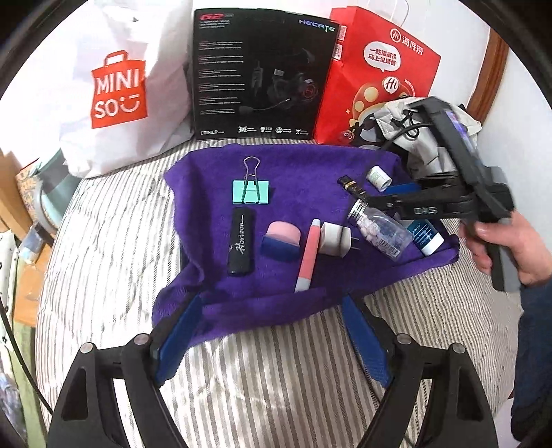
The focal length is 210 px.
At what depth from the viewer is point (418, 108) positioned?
0.225 m

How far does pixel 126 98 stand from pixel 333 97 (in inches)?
12.06

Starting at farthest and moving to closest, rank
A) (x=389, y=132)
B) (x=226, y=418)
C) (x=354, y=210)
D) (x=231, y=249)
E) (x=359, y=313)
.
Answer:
1. (x=389, y=132)
2. (x=354, y=210)
3. (x=231, y=249)
4. (x=226, y=418)
5. (x=359, y=313)

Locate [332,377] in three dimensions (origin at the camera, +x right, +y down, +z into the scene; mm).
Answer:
(52, 122, 153)

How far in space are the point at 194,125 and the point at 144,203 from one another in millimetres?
158

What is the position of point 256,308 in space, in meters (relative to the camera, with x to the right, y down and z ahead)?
(-0.012, 0.051, 0.149)

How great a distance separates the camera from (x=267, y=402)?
5.40 inches

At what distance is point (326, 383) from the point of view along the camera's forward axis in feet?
0.490

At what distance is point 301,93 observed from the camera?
28.2 cm

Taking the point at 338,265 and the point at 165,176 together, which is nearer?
the point at 338,265

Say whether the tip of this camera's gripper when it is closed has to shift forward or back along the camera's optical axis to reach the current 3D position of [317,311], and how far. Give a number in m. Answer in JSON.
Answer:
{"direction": "forward", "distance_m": 0.051}

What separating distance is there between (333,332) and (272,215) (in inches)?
5.53

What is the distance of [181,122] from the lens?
28.1 cm

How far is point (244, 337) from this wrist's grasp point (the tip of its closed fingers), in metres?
0.067

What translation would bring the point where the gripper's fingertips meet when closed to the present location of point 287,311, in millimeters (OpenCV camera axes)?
(12, 23, 30)

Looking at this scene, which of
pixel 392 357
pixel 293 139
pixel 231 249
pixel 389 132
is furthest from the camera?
pixel 293 139

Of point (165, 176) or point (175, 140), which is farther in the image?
point (175, 140)

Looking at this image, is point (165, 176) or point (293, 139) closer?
point (165, 176)

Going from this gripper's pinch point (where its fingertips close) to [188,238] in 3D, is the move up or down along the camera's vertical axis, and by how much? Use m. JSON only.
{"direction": "up", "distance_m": 0.035}

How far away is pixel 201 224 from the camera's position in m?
0.210

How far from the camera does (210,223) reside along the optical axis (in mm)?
223

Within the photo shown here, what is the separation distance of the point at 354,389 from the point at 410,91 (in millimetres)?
460

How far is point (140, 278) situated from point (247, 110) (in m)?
0.287

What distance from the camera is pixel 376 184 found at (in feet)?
0.943

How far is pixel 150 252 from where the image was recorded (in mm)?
202

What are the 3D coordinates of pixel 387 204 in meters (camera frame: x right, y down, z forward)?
(0.126, -0.038, 0.206)

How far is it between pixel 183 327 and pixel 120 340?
12.9 centimetres
